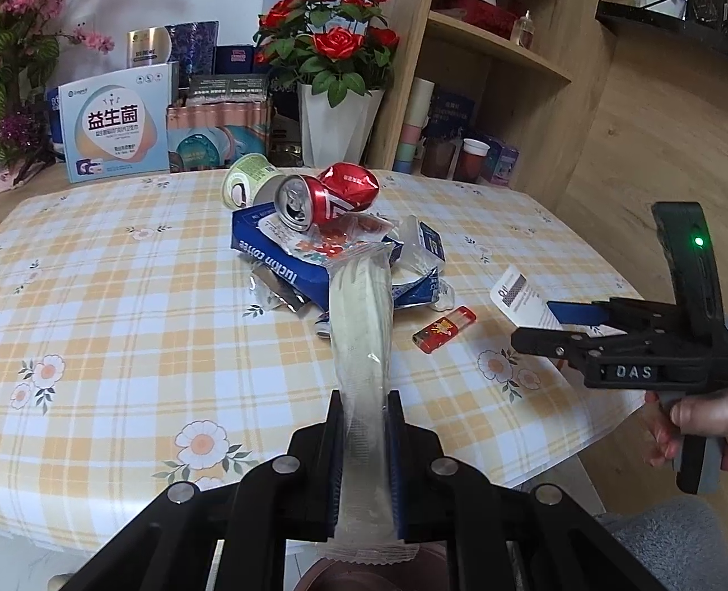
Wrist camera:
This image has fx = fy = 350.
Q: I want the one farther from the camera, the point at [639, 444] or the point at [525, 443]. Reply in plain English.
A: The point at [639, 444] is deeper.
Q: I want the one farther from the camera, the point at [531, 397] or the point at [171, 56]. Reply in plain English.
A: The point at [171, 56] is deeper.
Q: I want the one farther from the camera, the point at [276, 308] or the point at [370, 54]. Reply in plain English.
A: The point at [370, 54] is deeper.
Q: Can you tell how far the point at [360, 533] is from the camera (inches)? Reply in plain English.
A: Approximately 3.9 in.
Q: How far is it from the point at [639, 444] over to the point at [525, 443] (inches)? Reply in plain English.
A: Around 26.4 in, point to point.
